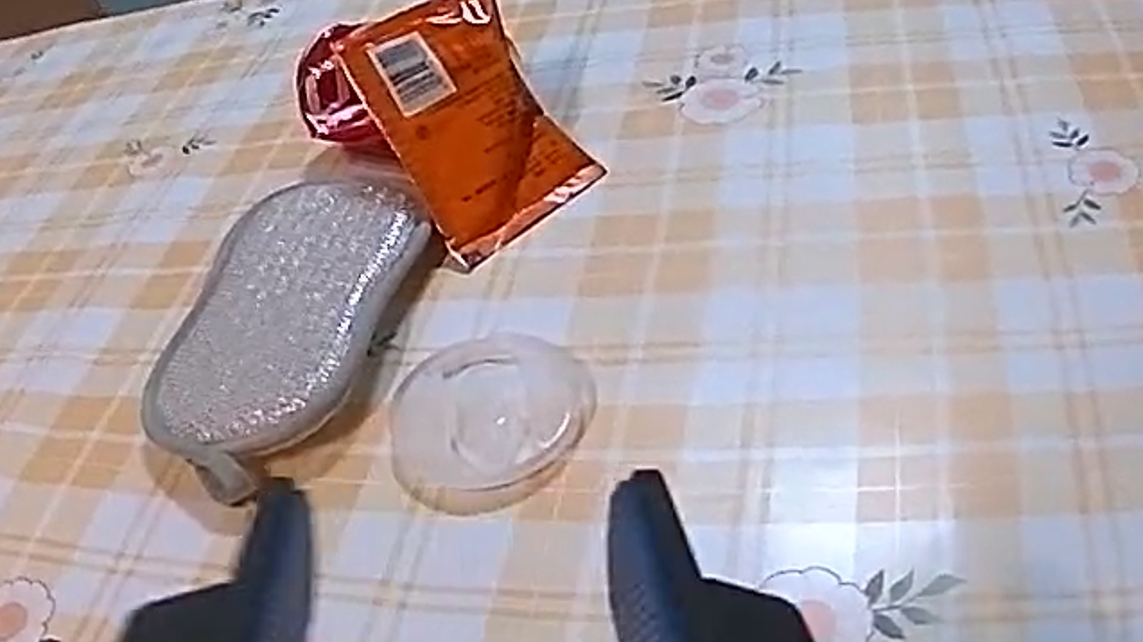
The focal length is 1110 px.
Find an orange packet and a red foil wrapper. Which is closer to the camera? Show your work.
Orange packet: pixel (476, 140), depth: about 46.9 cm
Red foil wrapper: pixel (331, 95), depth: about 52.3 cm
Comparison: 46.9 < 52.3
Closer: orange packet
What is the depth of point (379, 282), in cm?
42.8
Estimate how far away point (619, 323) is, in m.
0.399
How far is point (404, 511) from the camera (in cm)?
35.6
